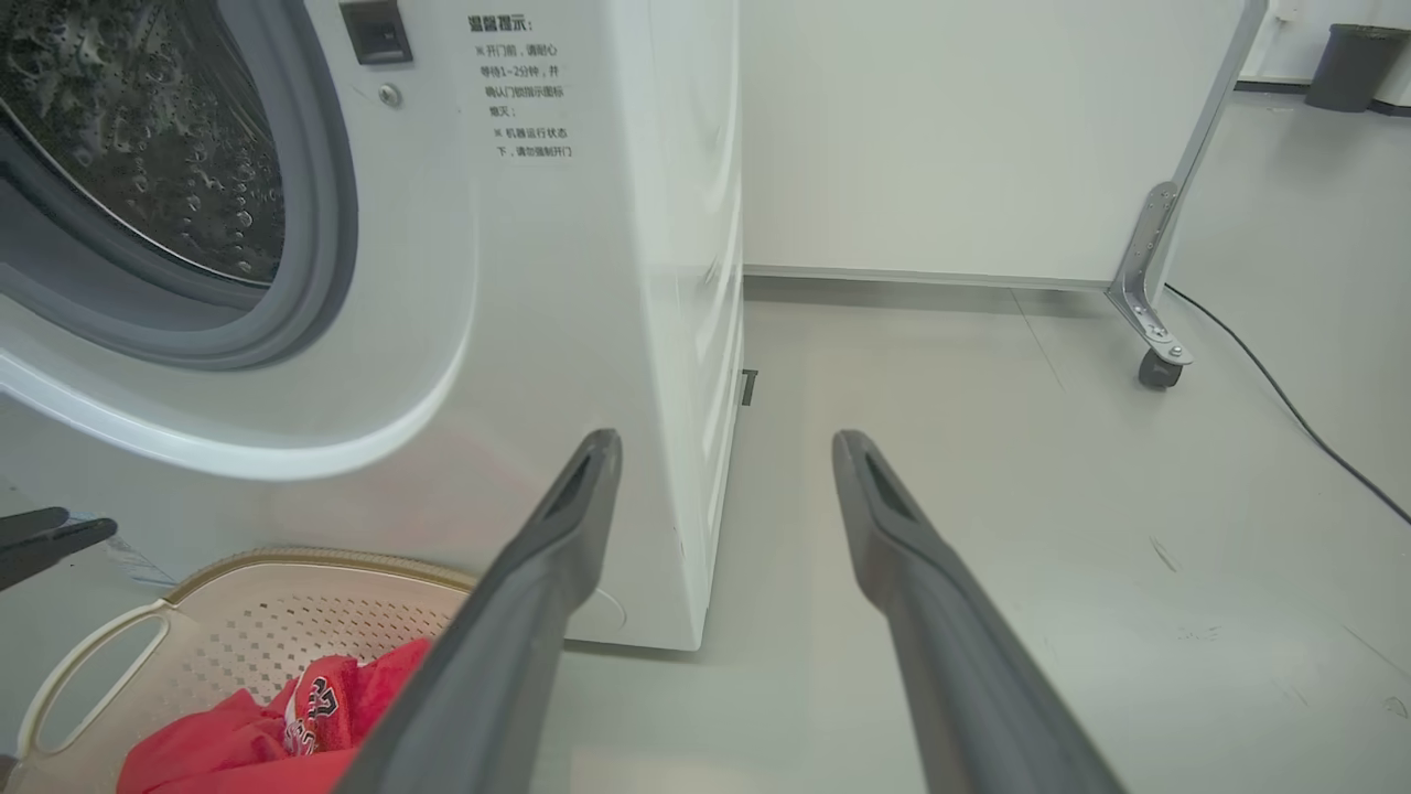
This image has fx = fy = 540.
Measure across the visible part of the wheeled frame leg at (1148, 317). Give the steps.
True size: about 23.4 cm
Opposite edges: (1139, 216), (1155, 387)
Apparent size = sqrt((1155 - 1139)^2 + (387 - 216)^2) = 172 px
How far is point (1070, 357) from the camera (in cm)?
75.3
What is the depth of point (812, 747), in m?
0.393
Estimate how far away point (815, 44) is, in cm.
64.1
